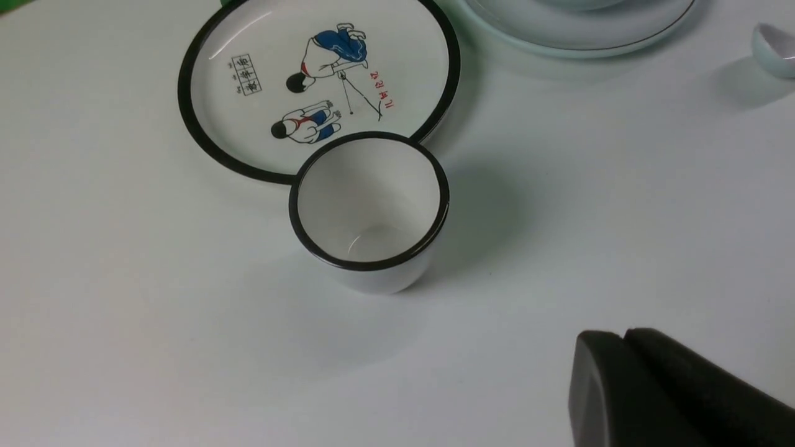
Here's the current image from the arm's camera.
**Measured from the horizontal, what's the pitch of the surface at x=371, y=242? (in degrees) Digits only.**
16

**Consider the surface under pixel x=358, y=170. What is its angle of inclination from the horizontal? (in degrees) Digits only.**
77

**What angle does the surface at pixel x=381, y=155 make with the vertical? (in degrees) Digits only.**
13

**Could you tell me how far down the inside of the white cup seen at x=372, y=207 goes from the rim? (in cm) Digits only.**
7

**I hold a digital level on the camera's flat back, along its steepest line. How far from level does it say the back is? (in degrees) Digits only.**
28

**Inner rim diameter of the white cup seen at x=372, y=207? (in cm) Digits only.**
7

